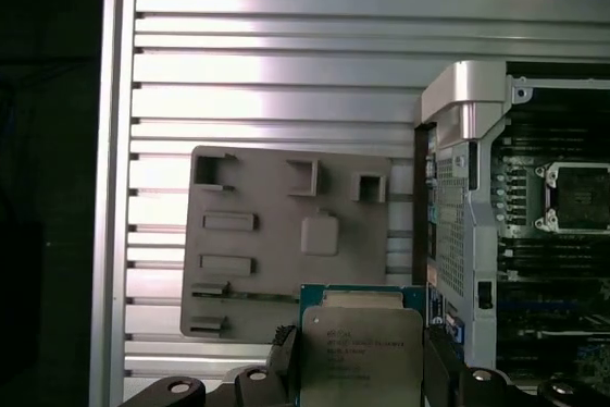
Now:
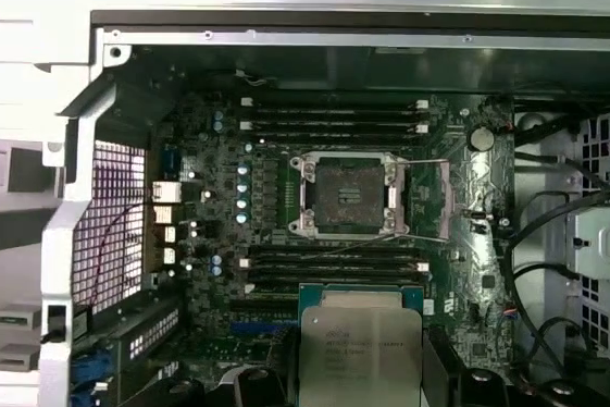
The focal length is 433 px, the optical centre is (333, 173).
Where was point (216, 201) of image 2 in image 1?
hidden
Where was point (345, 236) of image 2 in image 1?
[580, 231]
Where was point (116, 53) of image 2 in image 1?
[520, 94]
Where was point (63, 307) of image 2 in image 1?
[489, 283]
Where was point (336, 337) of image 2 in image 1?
moved
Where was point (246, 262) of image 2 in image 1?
[511, 252]
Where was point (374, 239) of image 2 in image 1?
[603, 234]
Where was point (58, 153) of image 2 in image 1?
[463, 167]
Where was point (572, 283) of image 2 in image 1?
out of view
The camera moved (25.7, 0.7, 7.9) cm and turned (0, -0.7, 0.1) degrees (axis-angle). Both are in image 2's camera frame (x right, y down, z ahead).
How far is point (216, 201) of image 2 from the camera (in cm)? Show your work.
Same point in image 1: hidden, so can't triangulate
Depth ≈ 37.6 cm
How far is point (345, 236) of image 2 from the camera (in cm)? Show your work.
Same point in image 1: (580, 231)
Lens distortion: small
With the camera's turn undone = (580, 231) rotated by (0, 0.7, -0.1) degrees = (587, 231)
Parallax in x = 587 − 345 = 242 px
Pixels from centre = 587 − 333 = 254 px
Depth = (focal length × move right − pixels from centre × move ahead) ÷ parallax = (433 × 25.7 − 254 × 7.9) ÷ 242 = (11128.1 − 2006.6) ÷ 242 = 9121.5 ÷ 242 = 37.7 cm
